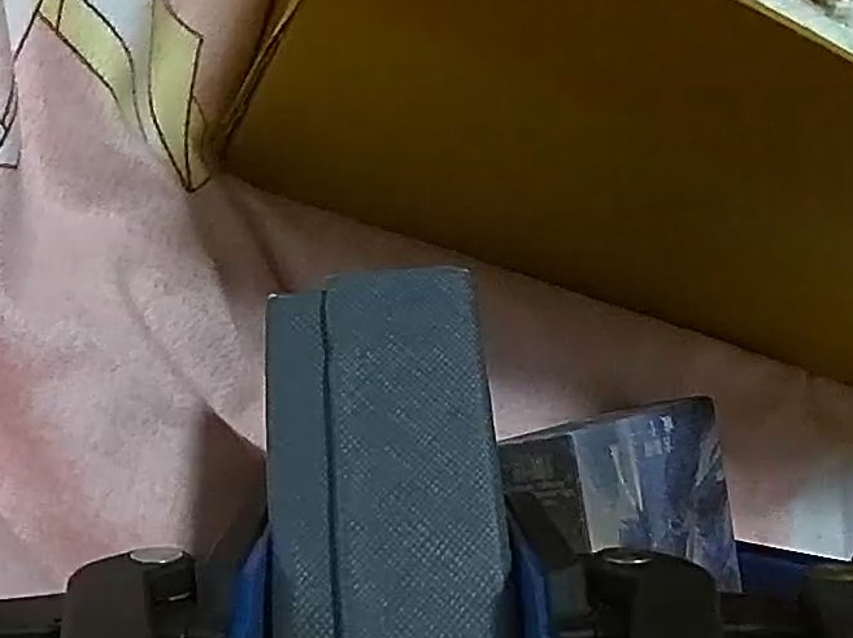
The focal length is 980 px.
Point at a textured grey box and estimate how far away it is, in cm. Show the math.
Pixel: (388, 518)
Edges: (271, 506), (500, 495)
Apparent span = sqrt((500 - 271)**2 + (506 - 495)**2) = 229 px
Real span ~ 3.1 cm
Depth = focal length * real span / apparent span = 980 * 3.1 / 229 = 13.3 cm
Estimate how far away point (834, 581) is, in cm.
9.4
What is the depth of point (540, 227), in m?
0.220
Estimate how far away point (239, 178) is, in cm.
21.8
